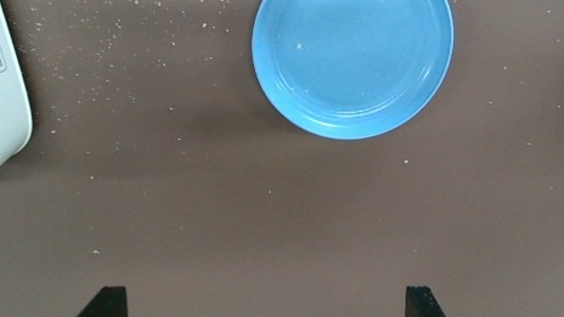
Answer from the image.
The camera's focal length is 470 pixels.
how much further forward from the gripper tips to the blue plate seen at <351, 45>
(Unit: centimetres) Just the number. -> 32.6
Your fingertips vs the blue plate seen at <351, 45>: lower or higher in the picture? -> lower
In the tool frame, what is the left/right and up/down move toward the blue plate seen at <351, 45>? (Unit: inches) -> 2.5 right, 4.3 up
